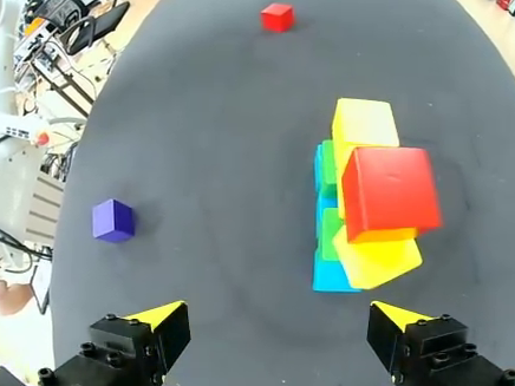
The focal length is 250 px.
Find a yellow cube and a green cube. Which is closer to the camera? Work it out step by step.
Yellow cube: at (372, 265), depth ≈ 10.3 cm
Green cube: at (331, 221), depth ≈ 13.7 cm
Compare the depths: 10.3 < 13.7
Closer to the camera: yellow cube
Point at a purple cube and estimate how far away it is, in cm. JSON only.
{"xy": [112, 215], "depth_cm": 17.8}
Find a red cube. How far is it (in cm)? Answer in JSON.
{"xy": [278, 14], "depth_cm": 23.6}
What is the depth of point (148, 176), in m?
0.218
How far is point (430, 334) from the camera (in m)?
0.064
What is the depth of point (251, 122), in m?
0.225
